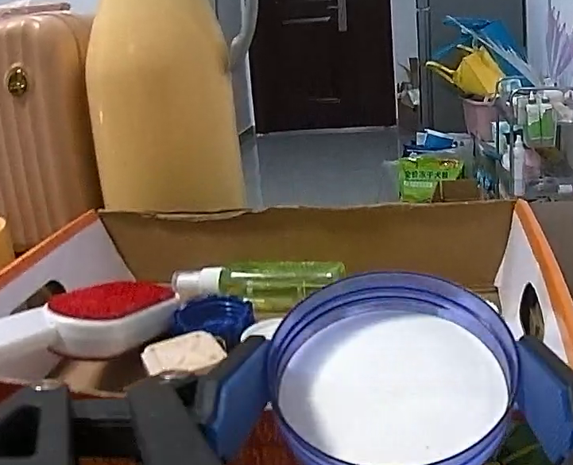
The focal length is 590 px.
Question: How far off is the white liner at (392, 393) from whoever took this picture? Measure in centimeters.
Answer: About 13.5 centimeters from the camera.

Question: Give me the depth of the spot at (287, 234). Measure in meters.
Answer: That's 0.430 meters.

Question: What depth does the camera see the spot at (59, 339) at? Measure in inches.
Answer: Maybe 11.8 inches.

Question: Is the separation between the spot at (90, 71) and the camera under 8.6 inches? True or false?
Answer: False.

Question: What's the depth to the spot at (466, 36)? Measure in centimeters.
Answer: The camera is 256.4 centimeters from the spot at (466, 36).

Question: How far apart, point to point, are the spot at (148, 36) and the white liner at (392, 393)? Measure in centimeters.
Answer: Roughly 43.1 centimeters in a straight line.

